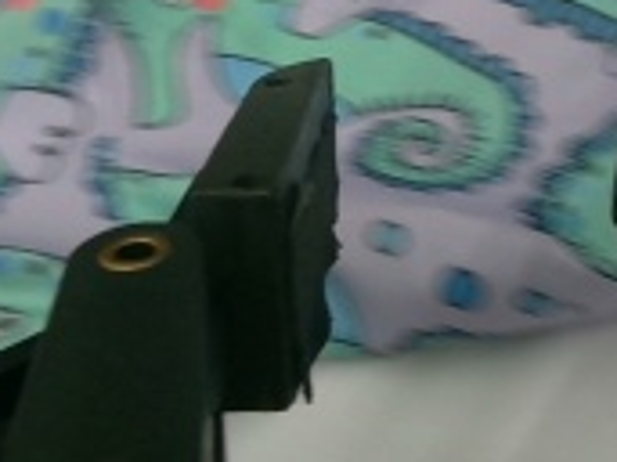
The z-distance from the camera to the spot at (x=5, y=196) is 0.200 meters.
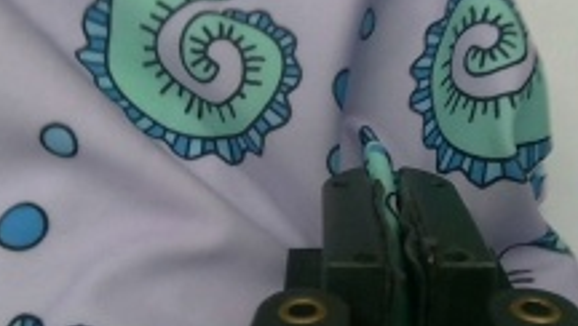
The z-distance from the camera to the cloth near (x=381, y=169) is 0.126 meters.
